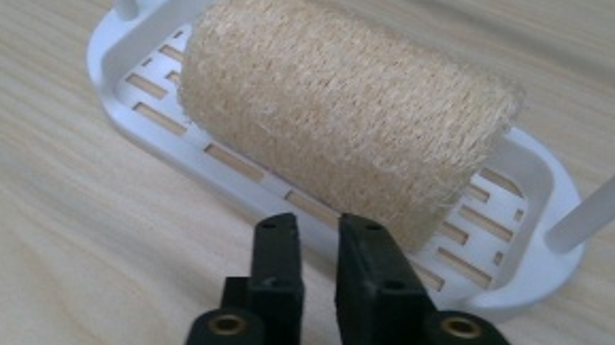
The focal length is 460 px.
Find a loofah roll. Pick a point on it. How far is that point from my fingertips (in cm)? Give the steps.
Where the fingertips would meet: at (305, 252), depth ≈ 11.2 cm
Loofah roll: at (371, 118), depth ≈ 10.4 cm
Forward = object depth - fingertip depth = 10.4 - 11.2 = -0.8 cm
Right of the fingertips ≈ 1.4 cm
Down from the fingertips ≈ -3.1 cm
Distance = √(forward² + right² + down²) = √((-0.8)² + 1.4² + (-3.1)²) = 3.5 cm
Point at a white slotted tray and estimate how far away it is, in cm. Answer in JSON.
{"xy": [490, 269], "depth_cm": 13.6}
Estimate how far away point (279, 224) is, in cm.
10.1
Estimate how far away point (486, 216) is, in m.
0.143
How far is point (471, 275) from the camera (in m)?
0.135
